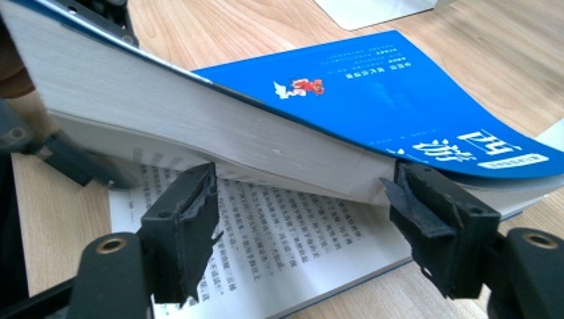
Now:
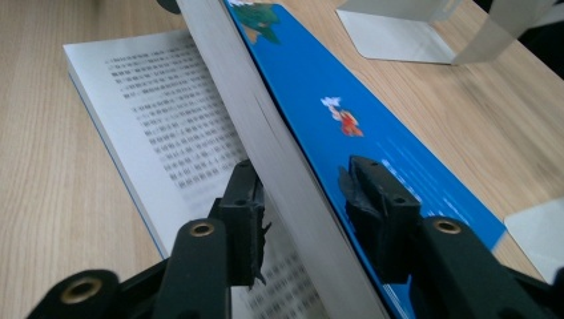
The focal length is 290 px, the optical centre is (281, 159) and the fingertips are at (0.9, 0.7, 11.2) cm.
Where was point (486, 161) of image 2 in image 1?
[493, 95]
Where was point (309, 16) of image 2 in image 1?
[283, 7]
